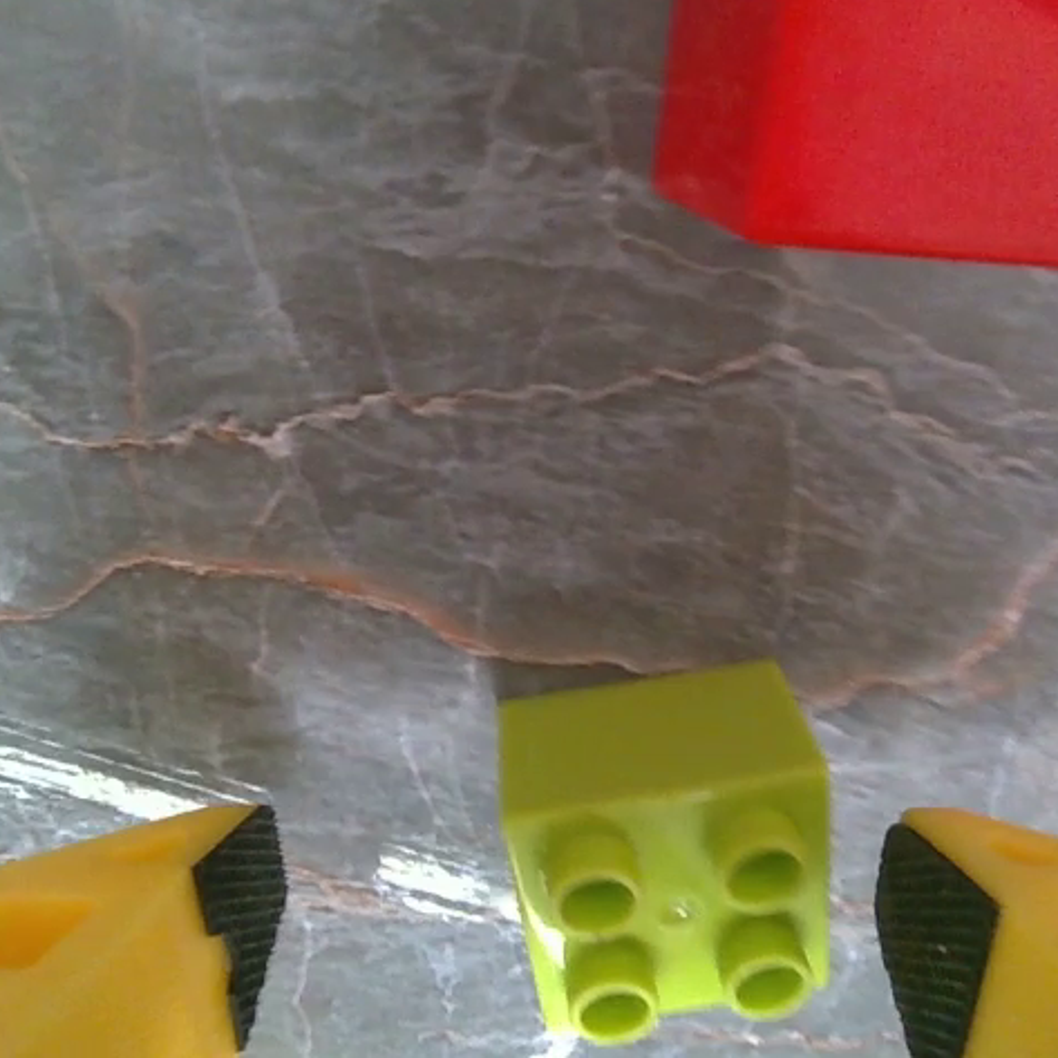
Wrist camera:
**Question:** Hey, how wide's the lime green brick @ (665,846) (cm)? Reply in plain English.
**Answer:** The span of the lime green brick @ (665,846) from edge to edge is 3.1 cm.

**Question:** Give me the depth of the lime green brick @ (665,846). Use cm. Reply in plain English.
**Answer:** From where the picture was taken, the lime green brick @ (665,846) is about 8.4 cm away.

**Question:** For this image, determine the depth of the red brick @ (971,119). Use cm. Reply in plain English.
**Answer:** The distance between the lens and the red brick @ (971,119) is 4.7 cm.

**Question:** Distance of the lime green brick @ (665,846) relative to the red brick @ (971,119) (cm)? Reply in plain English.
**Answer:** The 3D distance between the red brick @ (971,119) and the lime green brick @ (665,846) comes to 6.6 cm.

